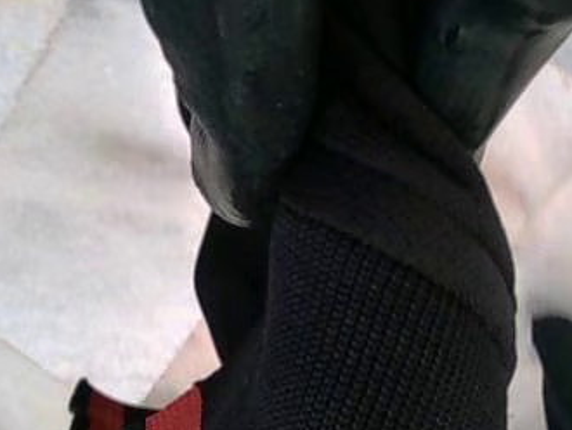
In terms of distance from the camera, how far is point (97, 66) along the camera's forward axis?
29.96 inches

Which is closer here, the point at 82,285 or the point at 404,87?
the point at 404,87

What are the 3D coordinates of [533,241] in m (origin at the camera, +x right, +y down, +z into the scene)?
(0.322, 0.035, 0.880)

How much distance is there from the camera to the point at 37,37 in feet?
2.453

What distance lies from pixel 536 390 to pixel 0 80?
2.802 ft

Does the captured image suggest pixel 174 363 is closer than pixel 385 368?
No

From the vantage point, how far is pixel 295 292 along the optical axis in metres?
0.064

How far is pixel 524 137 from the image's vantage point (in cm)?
80.7

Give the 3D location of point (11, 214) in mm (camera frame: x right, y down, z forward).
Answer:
(-324, 0, 838)

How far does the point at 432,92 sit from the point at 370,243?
18 millimetres

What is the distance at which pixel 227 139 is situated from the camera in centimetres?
6.9

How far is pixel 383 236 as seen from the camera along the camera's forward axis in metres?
0.061

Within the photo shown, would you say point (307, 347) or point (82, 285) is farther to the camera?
point (82, 285)

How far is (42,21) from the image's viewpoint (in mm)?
741

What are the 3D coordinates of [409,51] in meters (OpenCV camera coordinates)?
(0.012, -0.016, 0.067)

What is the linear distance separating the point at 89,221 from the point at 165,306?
15.0cm

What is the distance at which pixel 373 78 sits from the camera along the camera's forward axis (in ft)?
0.216

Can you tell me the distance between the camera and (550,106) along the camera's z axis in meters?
0.790

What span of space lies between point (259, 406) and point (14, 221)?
0.842 meters

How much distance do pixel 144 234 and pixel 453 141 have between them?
809mm
